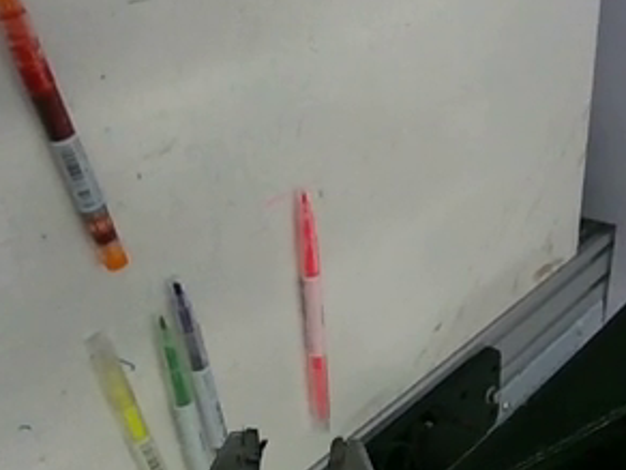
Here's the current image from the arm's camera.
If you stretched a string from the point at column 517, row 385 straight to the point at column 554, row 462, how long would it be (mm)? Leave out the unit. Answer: 538
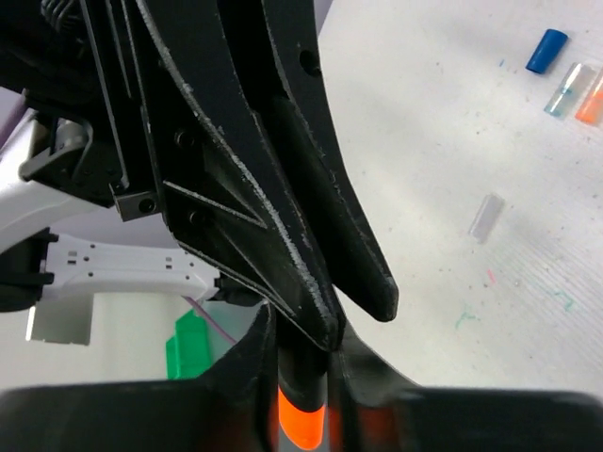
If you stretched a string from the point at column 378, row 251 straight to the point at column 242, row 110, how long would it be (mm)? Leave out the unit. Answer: 53
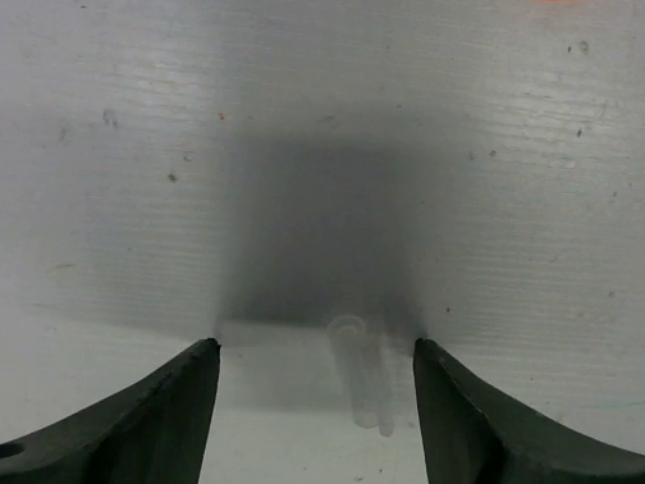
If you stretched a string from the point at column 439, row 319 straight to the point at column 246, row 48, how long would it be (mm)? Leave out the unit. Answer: 88
